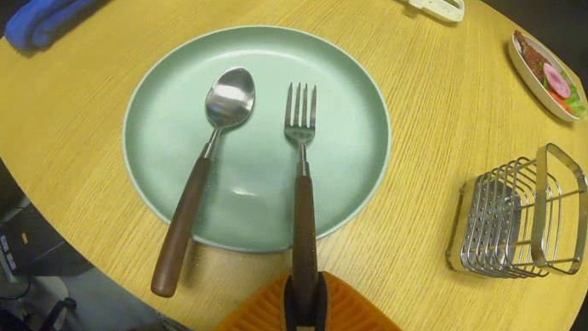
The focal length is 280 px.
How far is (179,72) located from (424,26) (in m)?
0.335

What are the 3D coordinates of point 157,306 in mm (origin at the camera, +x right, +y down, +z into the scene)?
(-100, 117, 160)

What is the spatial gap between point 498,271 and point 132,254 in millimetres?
273

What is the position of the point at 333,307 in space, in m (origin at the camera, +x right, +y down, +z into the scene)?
(0.016, 0.068, 0.102)

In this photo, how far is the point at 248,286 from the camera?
0.176 m

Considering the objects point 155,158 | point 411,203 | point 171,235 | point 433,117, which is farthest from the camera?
point 433,117

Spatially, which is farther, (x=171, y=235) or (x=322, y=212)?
(x=322, y=212)

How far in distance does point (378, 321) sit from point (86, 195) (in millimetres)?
229

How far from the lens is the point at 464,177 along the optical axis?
0.233 m

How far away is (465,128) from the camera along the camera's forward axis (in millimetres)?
257

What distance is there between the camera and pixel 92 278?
0.729 metres

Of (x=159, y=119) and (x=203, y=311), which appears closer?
(x=203, y=311)

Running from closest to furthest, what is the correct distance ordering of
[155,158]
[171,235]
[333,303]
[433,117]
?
[333,303] < [171,235] < [155,158] < [433,117]

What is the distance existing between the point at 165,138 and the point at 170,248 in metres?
0.111

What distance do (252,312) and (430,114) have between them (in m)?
0.257

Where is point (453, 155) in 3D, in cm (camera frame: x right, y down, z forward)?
(15.6, -1.2, 24.1)

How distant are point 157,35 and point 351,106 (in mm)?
239

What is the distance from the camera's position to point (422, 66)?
28.5 cm

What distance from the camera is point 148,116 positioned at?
20.4 cm

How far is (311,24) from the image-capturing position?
292 millimetres

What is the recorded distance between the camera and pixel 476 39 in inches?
13.32

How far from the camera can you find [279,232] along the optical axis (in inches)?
7.30

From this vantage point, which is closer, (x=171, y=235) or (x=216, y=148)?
(x=171, y=235)
